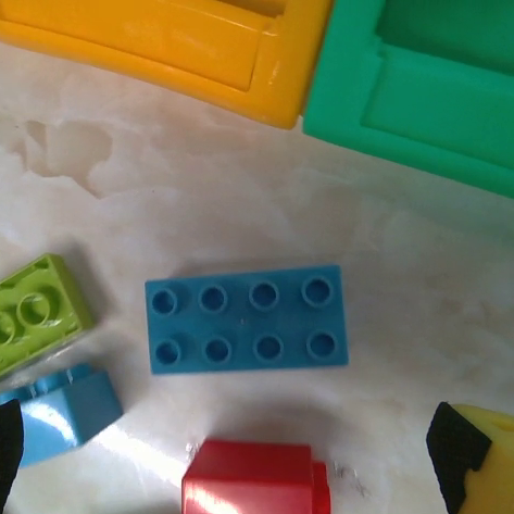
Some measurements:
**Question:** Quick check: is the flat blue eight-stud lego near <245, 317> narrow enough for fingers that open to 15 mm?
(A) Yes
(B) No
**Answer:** B

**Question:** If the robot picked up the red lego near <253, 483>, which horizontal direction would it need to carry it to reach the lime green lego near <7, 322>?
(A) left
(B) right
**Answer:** A

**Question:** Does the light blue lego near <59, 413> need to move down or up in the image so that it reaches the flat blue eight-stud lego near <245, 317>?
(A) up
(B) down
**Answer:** A

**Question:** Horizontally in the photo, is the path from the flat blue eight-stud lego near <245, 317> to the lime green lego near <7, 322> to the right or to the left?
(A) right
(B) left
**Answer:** B

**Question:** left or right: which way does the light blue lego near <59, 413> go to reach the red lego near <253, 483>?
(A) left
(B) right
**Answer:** B

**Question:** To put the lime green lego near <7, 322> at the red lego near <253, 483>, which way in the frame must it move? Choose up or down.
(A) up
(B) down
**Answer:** B

